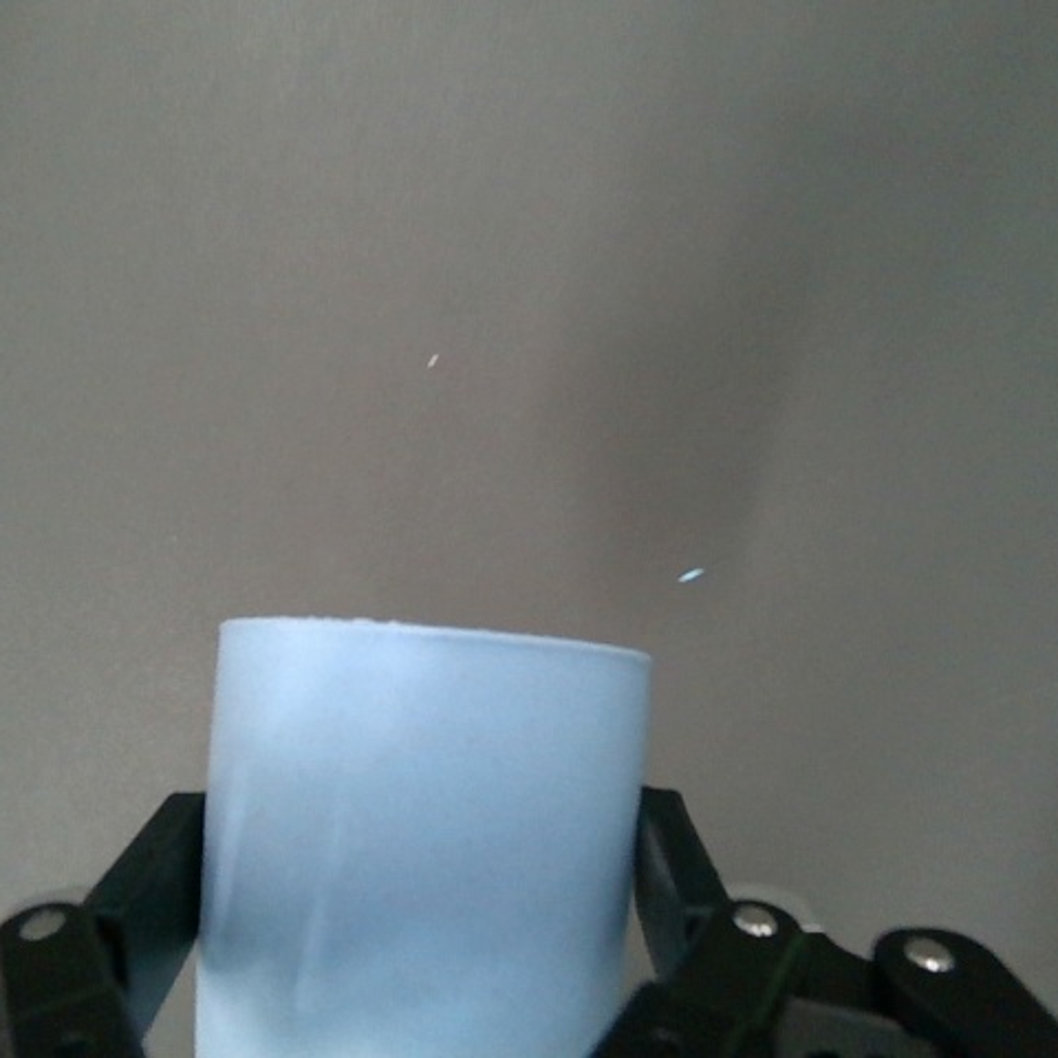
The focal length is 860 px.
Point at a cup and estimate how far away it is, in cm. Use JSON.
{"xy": [424, 787], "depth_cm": 10.8}
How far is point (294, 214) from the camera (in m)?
0.379
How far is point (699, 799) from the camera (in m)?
0.401
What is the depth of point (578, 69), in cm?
37.9
